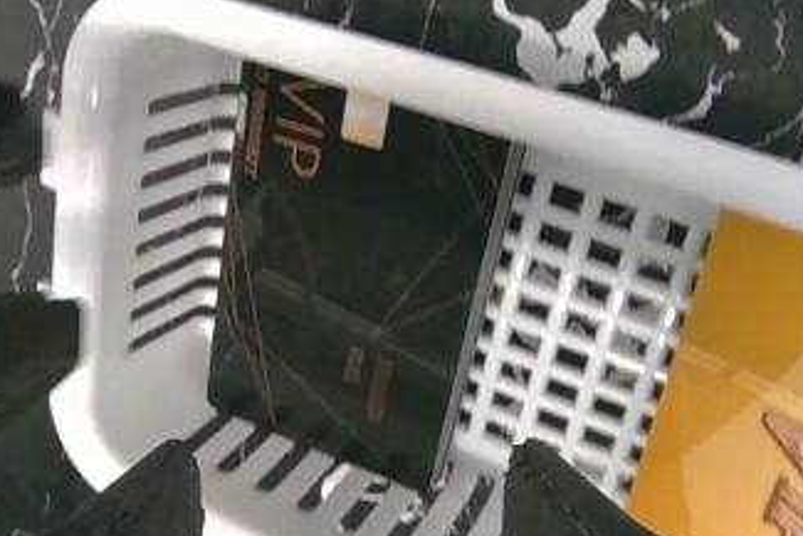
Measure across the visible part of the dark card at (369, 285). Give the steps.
Physical size ~ 5.3 cm
Opposite edges: (226, 248), (473, 312)
Apparent size = sqrt((473 - 226)**2 + (312 - 248)**2) = 255 px
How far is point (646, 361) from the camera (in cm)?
19.9
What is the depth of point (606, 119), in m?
0.15
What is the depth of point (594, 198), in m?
0.19
